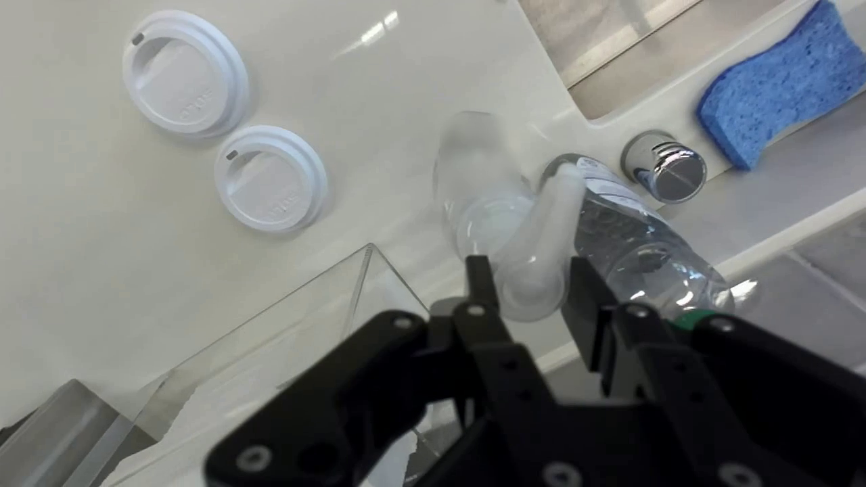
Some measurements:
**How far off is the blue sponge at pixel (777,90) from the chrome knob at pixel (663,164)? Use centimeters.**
~10.6 centimeters.

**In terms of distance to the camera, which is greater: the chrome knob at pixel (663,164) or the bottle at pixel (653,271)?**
The chrome knob.

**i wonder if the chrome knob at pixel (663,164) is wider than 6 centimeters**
No.

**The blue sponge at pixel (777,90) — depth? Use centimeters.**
~36.5 centimeters.

